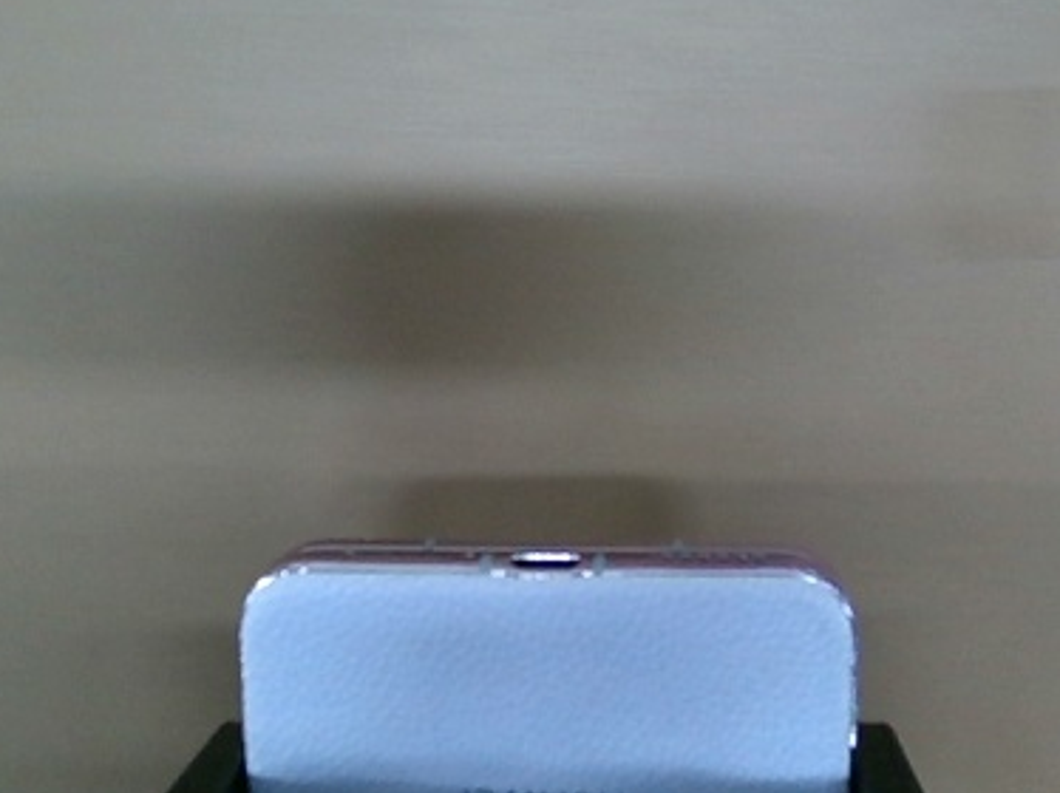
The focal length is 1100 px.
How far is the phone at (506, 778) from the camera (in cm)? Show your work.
True span ≈ 7.1 cm
Opposite edges: (250, 778), (846, 778)
Span in pixels = 846 - 250 = 596 px
Distance = focal length * true span / span in pixels = 1100 * 7.1 / 596 = 13.1 cm
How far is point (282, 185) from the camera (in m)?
0.183
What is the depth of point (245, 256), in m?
0.185
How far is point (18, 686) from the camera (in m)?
0.195
